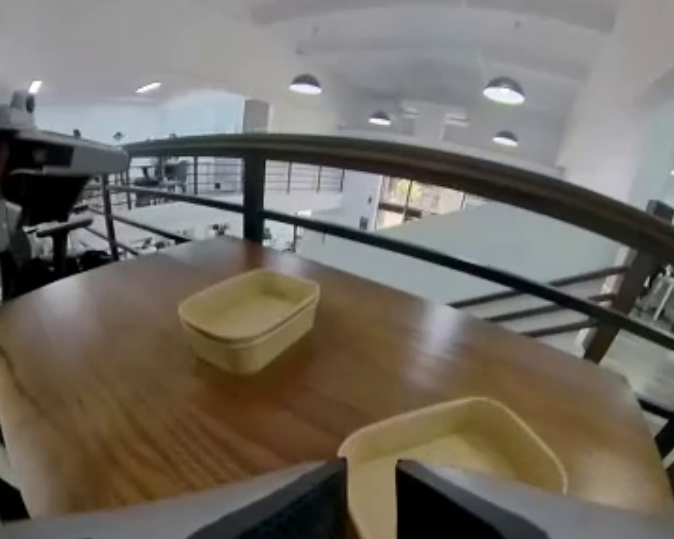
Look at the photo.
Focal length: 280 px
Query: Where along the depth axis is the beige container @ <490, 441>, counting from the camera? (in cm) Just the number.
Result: 20.6
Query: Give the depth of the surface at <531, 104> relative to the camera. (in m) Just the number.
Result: 4.505
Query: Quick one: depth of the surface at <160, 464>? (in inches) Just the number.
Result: 7.1
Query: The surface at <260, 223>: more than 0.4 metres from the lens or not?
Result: yes
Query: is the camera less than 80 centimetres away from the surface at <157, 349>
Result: yes
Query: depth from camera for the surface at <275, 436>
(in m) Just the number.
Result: 0.222
